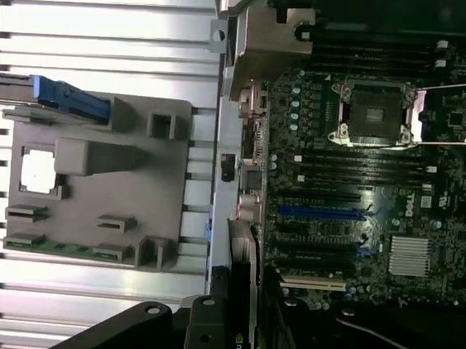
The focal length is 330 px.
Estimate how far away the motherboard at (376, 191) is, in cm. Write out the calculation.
Physical size: about 30.7 cm
Endpoints: (376, 36), (376, 303)
Size in the image = 303 - 36 = 267 px
Depth = focal length * physical size / size in the image = 330 * 30.7 / 267 = 37.9 cm
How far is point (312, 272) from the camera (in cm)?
38.3
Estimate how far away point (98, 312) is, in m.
0.414
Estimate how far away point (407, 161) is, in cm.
37.0
